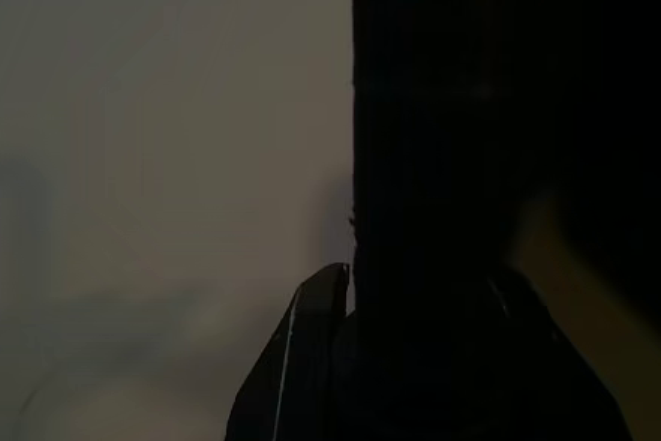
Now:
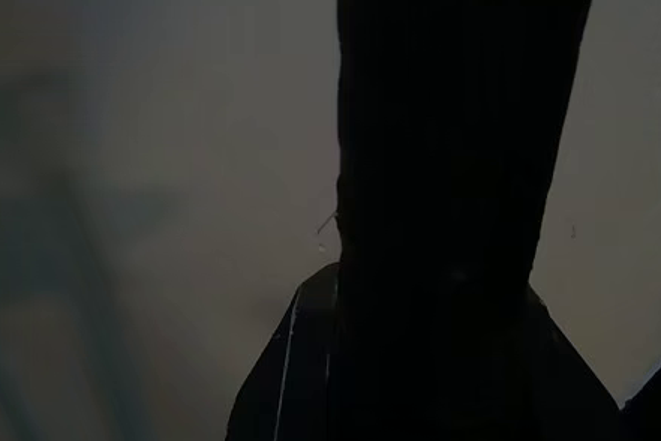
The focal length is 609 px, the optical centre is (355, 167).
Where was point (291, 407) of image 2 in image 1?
on the gripper
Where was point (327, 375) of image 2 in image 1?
on the gripper
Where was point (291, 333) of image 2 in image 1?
on the gripper
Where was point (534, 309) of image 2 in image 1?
on the gripper
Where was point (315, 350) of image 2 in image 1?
on the gripper
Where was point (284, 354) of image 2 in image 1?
on the gripper
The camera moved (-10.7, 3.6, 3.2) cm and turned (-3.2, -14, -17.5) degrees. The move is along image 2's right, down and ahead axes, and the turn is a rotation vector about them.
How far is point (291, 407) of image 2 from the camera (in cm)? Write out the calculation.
Same point in image 1: it moves with the camera, so can't triangulate
Depth ≈ 6.9 cm
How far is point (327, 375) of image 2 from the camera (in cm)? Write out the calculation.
Same point in image 1: it moves with the camera, so can't triangulate
Depth ≈ 7.2 cm
